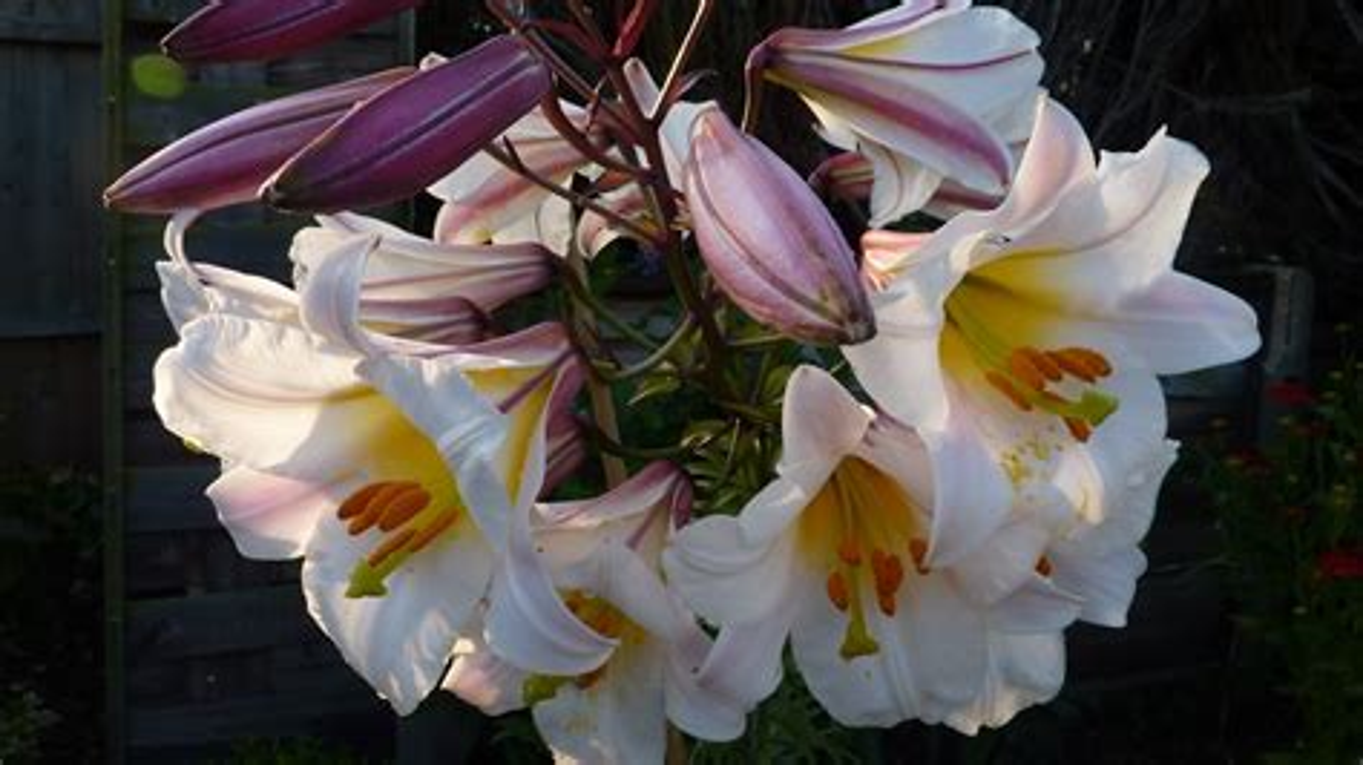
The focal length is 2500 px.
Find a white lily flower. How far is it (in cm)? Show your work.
Location: (1053, 314)
Edges: (918, 427), (1206, 171)
Size in pixels = √((1206 − 918)² + (427 − 171)²) = 385 px
Real size ≈ 13.4 cm
Distance from the camera = focal length × real size / size in pixels = 2500 × 13.4 / 385 = 87.0 cm
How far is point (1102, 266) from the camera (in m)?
0.87
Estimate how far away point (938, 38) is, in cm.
89.8
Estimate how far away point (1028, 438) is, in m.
0.87
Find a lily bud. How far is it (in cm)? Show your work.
Location: (237, 150)
Edges: (113, 208), (412, 70)
Size in pixels = √((412 − 113)² + (208 − 70)²) = 329 px
Real size ≈ 11.0 cm
Distance from the camera = focal length × real size / size in pixels = 2500 × 11.0 / 329 = 83.6 cm
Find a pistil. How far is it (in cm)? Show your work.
Location: (1036, 372)
Edges: (947, 320), (1111, 415)
Size in pixels = √((1111 − 947)² + (415 − 320)²) = 190 px
Real size ≈ 6.7 cm
Distance from the camera = focal length × real size / size in pixels = 2500 × 6.7 / 190 = 88.2 cm
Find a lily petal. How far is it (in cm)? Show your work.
Location: (401, 614)
Edges: (303, 588), (464, 622)
Size in pixels = √((464 − 303)² + (622 − 588)²) = 165 px
Real size ≈ 5.7 cm
Distance from the camera = focal length × real size / size in pixels = 2500 × 5.7 / 165 = 86.4 cm
